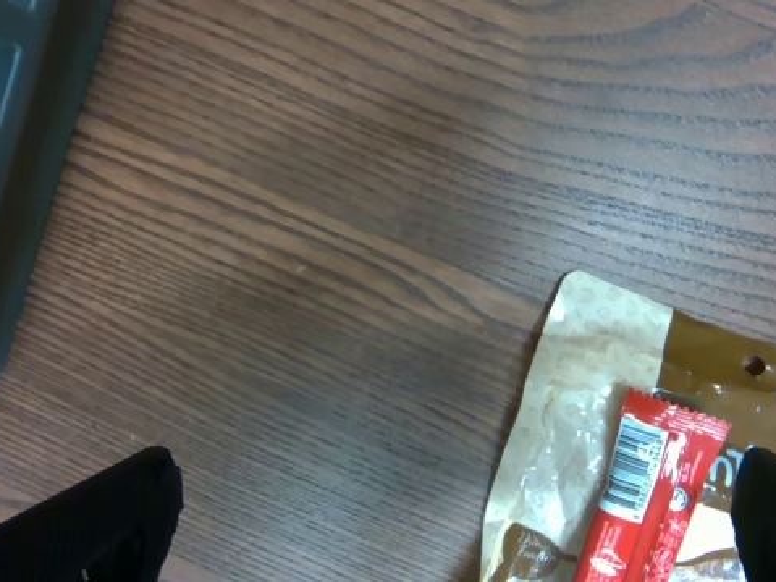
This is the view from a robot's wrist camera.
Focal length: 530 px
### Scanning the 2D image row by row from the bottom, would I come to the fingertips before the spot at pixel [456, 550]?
No

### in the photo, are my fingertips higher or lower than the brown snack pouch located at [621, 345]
Lower

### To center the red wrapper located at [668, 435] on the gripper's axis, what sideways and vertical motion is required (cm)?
Right by 7.2 cm, down by 4.6 cm

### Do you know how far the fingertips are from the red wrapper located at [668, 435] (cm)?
10.6 cm

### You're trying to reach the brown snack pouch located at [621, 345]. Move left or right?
Right

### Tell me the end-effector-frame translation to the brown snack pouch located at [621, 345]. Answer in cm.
Right by 6.3 cm, down by 3.0 cm, forward by 9.4 cm

